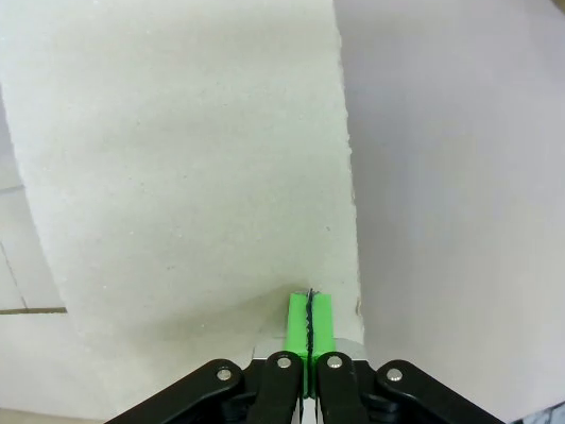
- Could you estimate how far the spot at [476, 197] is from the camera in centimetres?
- Close to 22.4 centimetres.
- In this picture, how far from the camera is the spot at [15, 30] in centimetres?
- The camera is 9.4 centimetres from the spot at [15, 30].
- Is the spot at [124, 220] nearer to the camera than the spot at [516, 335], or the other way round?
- Going with the spot at [124, 220].
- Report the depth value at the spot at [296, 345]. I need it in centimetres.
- That's 11.6 centimetres.
